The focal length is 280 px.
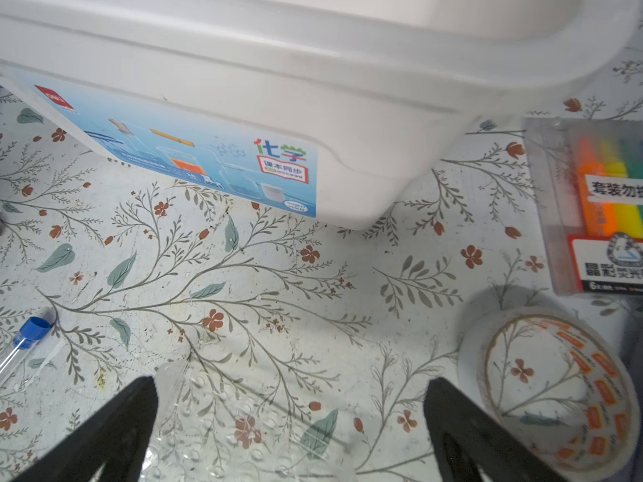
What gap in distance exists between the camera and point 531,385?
21.0cm

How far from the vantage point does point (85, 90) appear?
0.131m

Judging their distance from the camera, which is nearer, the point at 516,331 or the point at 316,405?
the point at 316,405

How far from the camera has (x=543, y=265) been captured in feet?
0.772

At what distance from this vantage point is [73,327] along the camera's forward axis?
20.2 centimetres

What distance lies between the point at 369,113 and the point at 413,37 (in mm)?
34

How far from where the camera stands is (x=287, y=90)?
0.098 m

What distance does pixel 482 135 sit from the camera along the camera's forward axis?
0.266m

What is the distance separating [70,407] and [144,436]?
0.178m

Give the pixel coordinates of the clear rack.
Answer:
(226, 426)

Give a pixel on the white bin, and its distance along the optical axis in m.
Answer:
(295, 58), 0.073 m

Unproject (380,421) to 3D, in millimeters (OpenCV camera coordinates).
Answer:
(39, 115, 198)

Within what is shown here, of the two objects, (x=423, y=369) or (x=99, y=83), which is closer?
(x=99, y=83)

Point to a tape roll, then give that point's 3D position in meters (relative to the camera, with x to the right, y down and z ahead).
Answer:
(548, 392), at (0.152, 0.096, 0.210)

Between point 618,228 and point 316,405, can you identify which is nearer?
point 316,405

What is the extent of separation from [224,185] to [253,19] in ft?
0.533

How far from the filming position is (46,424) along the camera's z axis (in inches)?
7.21

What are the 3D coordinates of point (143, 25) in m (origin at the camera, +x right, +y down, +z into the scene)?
(-0.051, -0.058, 0.073)

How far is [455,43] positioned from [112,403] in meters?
0.123

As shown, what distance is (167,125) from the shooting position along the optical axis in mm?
146
